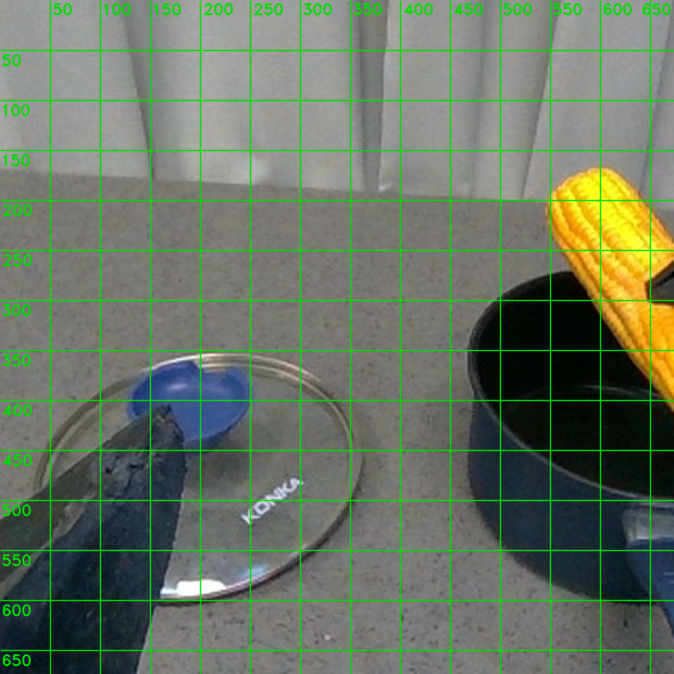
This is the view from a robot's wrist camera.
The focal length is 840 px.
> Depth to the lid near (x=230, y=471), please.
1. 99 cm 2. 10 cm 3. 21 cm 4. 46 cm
4.
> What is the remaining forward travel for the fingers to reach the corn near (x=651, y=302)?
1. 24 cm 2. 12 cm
1.
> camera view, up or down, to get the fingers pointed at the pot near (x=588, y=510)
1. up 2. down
2.
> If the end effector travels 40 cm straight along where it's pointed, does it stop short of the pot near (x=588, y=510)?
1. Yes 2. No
2.
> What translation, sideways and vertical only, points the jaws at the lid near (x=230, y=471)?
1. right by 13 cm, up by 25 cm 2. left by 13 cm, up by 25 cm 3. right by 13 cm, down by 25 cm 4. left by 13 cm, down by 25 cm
4.
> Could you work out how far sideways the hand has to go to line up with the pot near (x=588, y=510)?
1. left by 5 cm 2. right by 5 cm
2.
